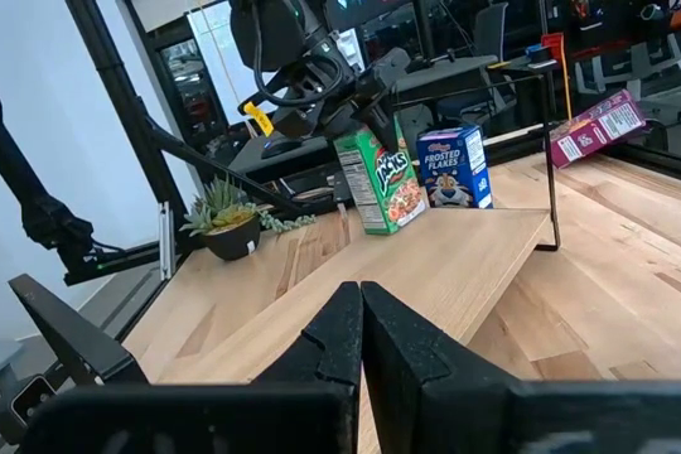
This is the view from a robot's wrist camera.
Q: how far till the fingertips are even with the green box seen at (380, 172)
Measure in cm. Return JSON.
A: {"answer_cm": 36.4}
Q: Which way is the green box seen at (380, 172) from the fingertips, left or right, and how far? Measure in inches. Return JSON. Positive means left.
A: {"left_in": -2.0}
